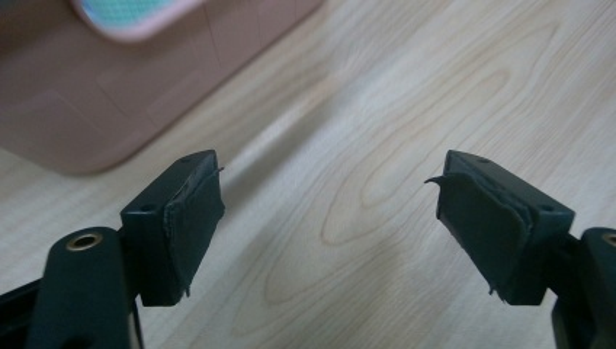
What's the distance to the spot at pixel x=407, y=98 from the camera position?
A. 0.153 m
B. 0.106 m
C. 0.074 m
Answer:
A
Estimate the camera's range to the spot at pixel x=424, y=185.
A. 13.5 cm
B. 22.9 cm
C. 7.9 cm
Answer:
A
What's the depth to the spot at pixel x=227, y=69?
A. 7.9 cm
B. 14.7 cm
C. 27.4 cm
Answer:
B
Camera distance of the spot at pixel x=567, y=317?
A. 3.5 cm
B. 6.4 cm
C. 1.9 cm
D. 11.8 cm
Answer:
B
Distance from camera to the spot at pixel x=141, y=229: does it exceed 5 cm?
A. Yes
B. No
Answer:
A
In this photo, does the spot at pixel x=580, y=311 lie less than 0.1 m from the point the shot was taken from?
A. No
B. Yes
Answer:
B
